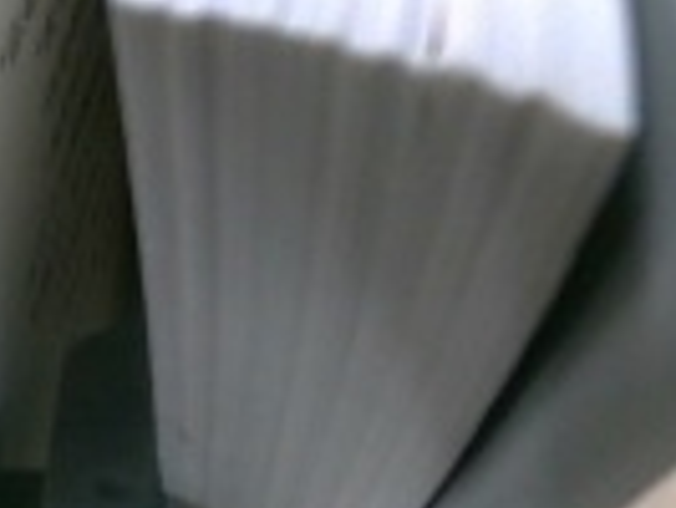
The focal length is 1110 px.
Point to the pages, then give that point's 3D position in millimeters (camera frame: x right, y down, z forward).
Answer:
[358, 241], at (1, -1, 56)

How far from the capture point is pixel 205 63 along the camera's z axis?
0.05 m

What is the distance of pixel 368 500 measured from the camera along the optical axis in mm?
74

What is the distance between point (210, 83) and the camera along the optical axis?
4.9 centimetres

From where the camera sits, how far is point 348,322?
6.1 centimetres

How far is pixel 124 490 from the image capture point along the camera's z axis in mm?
79

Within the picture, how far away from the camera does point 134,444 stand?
0.08m

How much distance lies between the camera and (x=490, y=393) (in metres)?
0.06

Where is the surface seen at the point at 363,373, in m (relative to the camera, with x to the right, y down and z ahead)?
(0.001, 0.007, 0.064)

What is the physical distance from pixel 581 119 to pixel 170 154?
1.8cm

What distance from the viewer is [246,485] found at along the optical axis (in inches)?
3.03

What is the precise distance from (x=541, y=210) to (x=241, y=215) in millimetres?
14

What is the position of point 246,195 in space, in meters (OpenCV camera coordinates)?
(-0.005, -0.003, 0.055)
